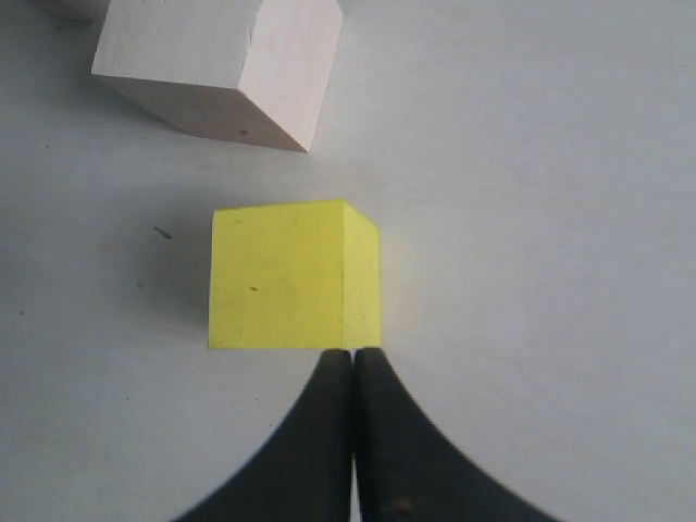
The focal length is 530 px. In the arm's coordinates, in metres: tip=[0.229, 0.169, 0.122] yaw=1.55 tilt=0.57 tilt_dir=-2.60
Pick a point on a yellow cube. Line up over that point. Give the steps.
Yellow cube: at (296, 271)
Where the gripper would land: (440, 345)
Gap right in the picture ≈ -0.050 m
Gap up in the picture ≈ 0.032 m
Picture right, in the arm's axes = (cos(yaw), sin(yaw)) = (cos(1.55), sin(1.55)) = (0.021, 1.000)
Picture up, in the arm's axes = (-sin(yaw), cos(yaw)) = (-1.000, 0.021)
Move = gap right × picture right + gap up × picture up = -0.050 × (0.021, 1.000) + 0.032 × (-1.000, 0.021) = (-0.033, -0.049) m
New position = tip + move = (0.229, 0.169) + (-0.033, -0.049) = (0.196, 0.120) m
Distance to move = √((-0.033)² + (-0.049)²) = 0.059 m
Lined up already (within 0.02 m)? 0.059 ≥ 0.02, so no
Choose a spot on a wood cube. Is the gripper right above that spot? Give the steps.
Wood cube: at (228, 70)
Where the gripper would land: (440, 345)
Gap right in the picture ≈ -0.075 m
Gap up in the picture ≈ 0.113 m
Picture right, in the arm's axes = (cos(yaw), sin(yaw)) = (cos(1.55), sin(1.55)) = (0.021, 1.000)
Picture up, in the arm's axes = (-sin(yaw), cos(yaw)) = (-1.000, 0.021)
Move = gap right × picture right + gap up × picture up = -0.075 × (0.021, 1.000) + 0.113 × (-1.000, 0.021) = (-0.115, -0.073) m
New position = tip + move = (0.229, 0.169) + (-0.115, -0.073) = (0.114, 0.096) m
Distance to move = √((-0.115)² + (-0.073)²) = 0.136 m
Lined up (within 0.02 m)? 0.136 ≥ 0.02, so no
